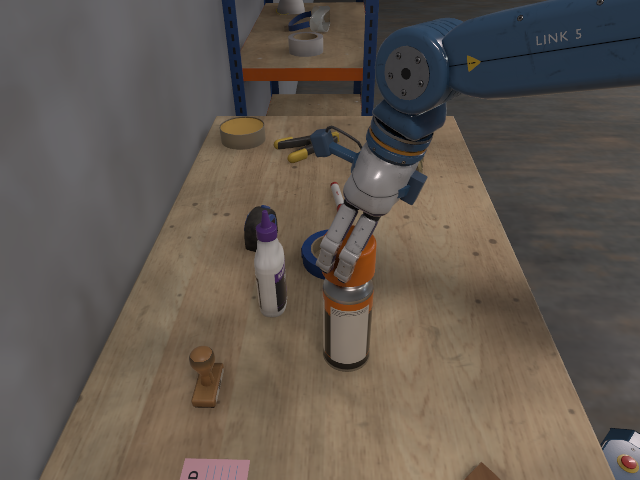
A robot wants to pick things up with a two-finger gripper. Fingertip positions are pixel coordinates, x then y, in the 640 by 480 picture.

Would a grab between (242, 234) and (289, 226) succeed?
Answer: Yes

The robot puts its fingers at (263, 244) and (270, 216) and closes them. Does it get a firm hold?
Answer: Yes

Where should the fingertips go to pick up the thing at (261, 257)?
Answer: [[247, 231], [284, 232]]

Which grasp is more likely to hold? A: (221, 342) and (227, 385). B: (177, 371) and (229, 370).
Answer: B

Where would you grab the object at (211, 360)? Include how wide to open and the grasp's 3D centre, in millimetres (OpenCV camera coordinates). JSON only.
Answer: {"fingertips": [[187, 378], [221, 359]], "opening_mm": 47, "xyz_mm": [-145, 161, 623]}

